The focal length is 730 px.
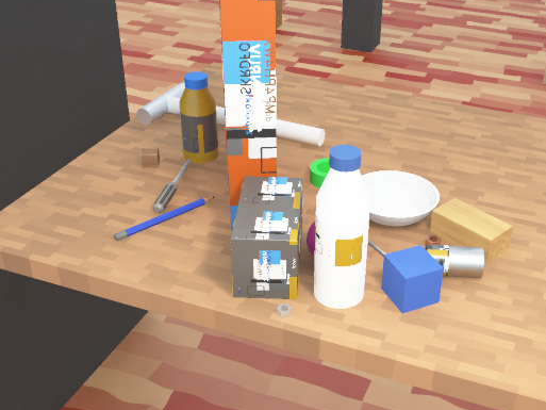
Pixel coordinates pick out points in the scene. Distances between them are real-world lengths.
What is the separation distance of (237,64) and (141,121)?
1.256 feet

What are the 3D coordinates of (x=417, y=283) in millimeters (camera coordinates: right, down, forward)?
(144, 78, 718)

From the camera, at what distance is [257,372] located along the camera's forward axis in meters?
1.553

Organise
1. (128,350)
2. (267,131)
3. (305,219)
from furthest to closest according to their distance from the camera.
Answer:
(128,350)
(305,219)
(267,131)

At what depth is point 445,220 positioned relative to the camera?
0.827 metres

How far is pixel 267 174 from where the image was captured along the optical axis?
82.6 centimetres

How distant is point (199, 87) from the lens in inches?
37.49

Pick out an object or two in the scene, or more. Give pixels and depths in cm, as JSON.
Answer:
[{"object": "box", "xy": [247, 59], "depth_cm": 75.2}, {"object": "block", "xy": [412, 278], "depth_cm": 71.1}, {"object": "pencil", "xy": [161, 218], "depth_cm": 87.3}, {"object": "screwdriver", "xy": [169, 191], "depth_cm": 91.4}]

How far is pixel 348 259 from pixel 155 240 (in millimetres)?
250

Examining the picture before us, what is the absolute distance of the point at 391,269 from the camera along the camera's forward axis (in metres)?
0.734

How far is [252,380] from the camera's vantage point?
1.533m

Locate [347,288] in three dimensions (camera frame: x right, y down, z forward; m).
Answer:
(0.074, 0.083, 0.726)

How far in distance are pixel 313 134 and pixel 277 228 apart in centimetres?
32.3

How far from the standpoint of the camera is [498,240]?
2.613 feet

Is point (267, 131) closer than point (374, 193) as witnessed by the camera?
Yes

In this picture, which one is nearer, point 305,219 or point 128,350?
point 305,219

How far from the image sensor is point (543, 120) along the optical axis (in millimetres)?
1109

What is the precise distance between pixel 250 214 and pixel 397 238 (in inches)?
7.60
